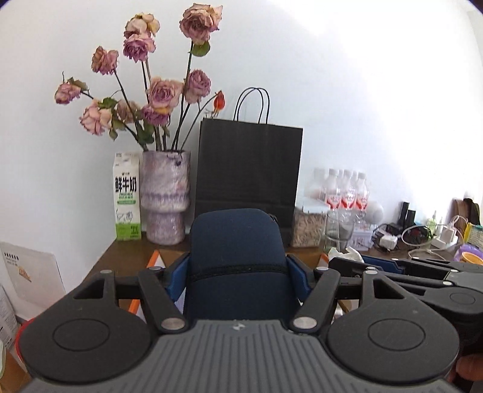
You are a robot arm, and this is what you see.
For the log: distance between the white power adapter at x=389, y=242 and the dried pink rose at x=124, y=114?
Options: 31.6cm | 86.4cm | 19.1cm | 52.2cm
86.4cm
